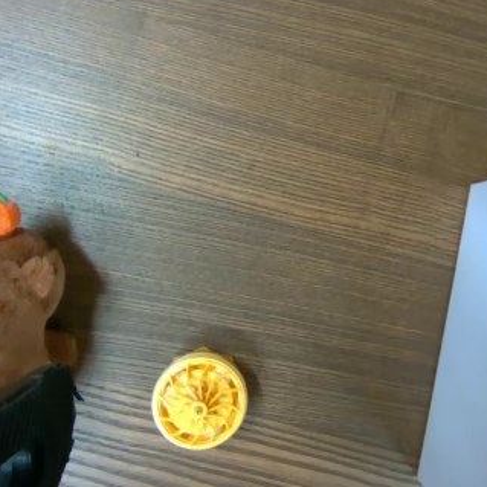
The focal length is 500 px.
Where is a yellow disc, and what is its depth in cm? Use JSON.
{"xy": [200, 387], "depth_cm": 26.9}
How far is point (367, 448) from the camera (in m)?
0.306
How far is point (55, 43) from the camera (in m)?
0.295
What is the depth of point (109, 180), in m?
0.294
